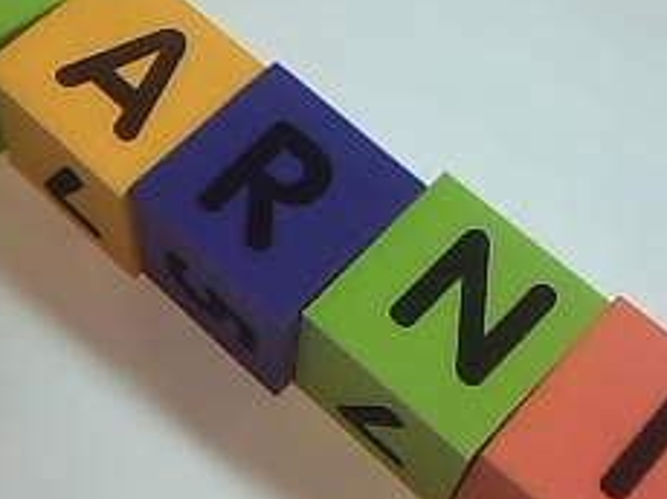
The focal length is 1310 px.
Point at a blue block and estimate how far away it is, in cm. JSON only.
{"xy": [274, 195], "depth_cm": 30.9}
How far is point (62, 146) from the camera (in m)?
0.32
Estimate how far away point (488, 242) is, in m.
0.31
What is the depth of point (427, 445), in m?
0.30
